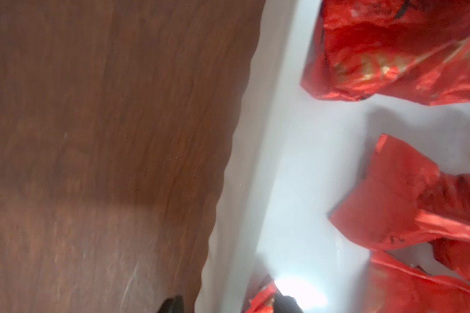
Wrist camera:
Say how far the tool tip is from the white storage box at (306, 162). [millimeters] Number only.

73

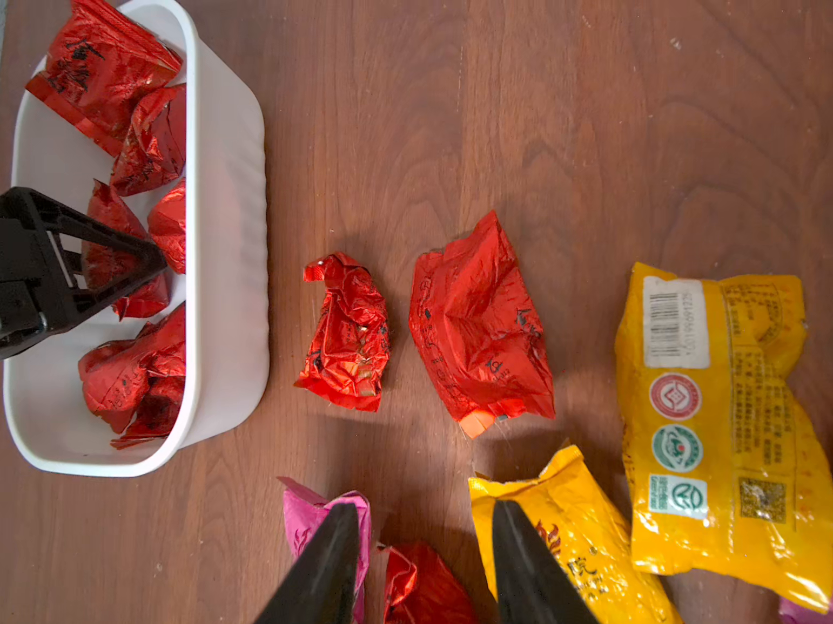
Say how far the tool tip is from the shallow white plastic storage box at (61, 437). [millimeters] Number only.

257

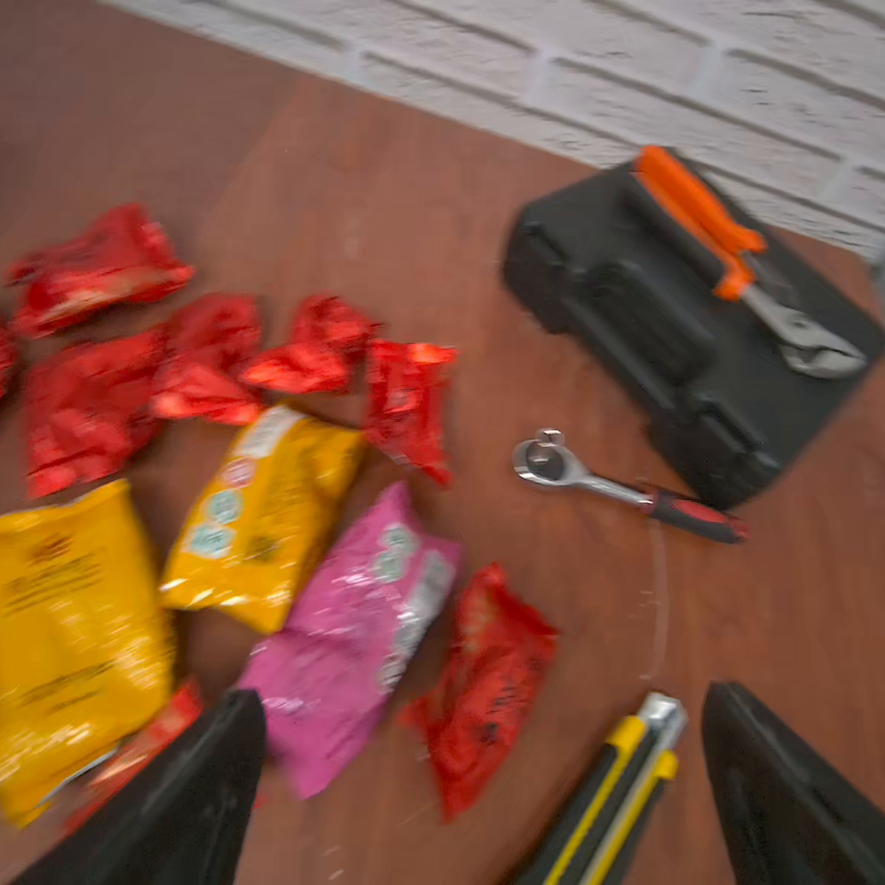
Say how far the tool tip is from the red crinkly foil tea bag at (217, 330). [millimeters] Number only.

270

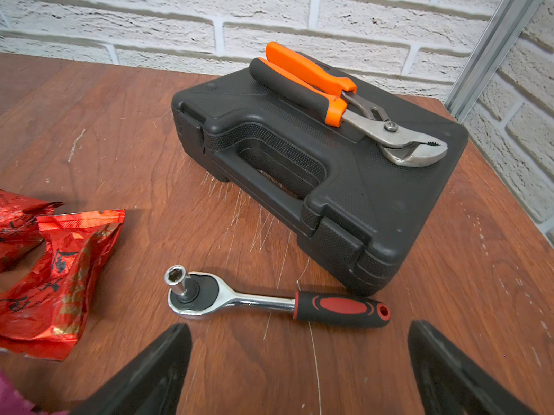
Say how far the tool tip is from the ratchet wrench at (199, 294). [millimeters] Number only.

84

